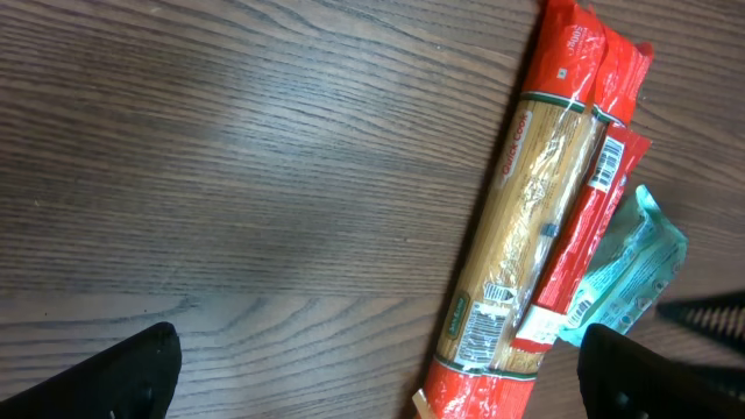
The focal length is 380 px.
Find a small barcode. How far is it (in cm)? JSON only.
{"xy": [609, 161], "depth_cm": 23.5}
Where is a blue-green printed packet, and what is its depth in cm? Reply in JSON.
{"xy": [640, 255], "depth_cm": 29.1}
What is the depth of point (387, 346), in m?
0.257
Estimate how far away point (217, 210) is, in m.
0.197
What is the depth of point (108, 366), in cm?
6.7
